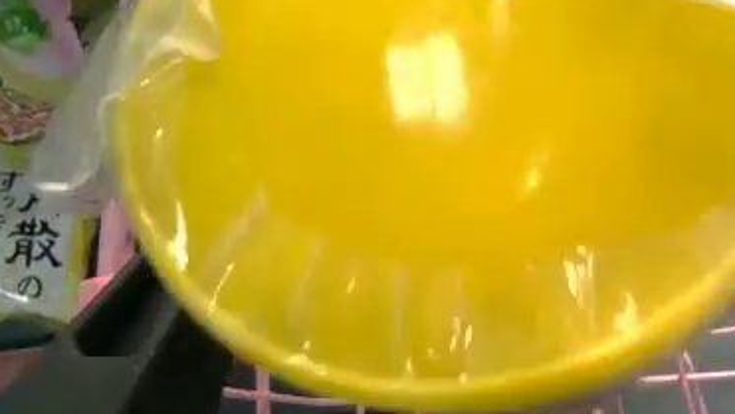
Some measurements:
Prompt: Depth reading at the spot at (34,50)? Tell me briefly.
Response: 0.304 m from the camera.

Prompt: Could you estimate how far the spot at (58,302) is from the camera? Tell me briefly.
Response: Approximately 0.484 m.

Prompt: In three-dimensional space, how far apart are the spot at (46,50) and the spot at (34,50)? Tell me briefly.
Response: They're about 0.007 m apart.

